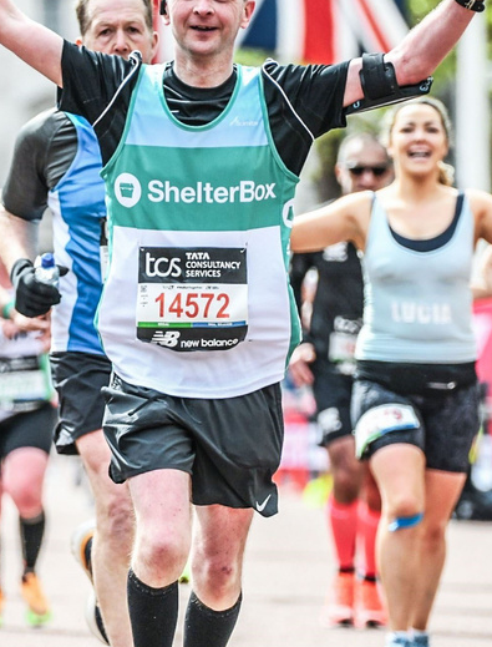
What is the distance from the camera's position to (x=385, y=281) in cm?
874

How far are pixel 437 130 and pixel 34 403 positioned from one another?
114 inches

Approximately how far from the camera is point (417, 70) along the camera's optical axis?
548 centimetres

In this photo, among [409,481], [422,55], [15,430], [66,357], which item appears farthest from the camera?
[15,430]

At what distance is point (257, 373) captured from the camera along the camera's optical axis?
566cm

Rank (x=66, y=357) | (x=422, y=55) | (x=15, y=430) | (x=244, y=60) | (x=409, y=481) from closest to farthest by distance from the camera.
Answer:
(x=422, y=55) < (x=66, y=357) < (x=409, y=481) < (x=15, y=430) < (x=244, y=60)

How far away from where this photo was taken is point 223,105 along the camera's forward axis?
5623 millimetres

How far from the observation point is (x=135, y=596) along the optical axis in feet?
18.8

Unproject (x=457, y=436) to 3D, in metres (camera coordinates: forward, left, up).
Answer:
(8.60, -0.83, -0.44)

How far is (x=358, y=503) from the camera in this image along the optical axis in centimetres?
1131

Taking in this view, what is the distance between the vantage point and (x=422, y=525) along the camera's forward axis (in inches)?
332

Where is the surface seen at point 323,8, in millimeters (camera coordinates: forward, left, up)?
(18843, -663, 2706)

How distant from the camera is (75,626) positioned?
10.9m

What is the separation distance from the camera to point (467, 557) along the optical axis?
14.9 metres

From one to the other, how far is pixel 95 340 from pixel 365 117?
27.2 m

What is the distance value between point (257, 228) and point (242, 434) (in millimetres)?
533

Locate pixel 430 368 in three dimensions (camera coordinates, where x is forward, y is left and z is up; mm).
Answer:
(8635, -726, -177)

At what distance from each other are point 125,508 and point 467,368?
2.46 metres

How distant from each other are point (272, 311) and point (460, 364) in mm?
3161

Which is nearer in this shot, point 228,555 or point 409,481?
point 228,555

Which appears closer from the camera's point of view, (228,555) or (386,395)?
(228,555)

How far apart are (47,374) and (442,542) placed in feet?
9.88
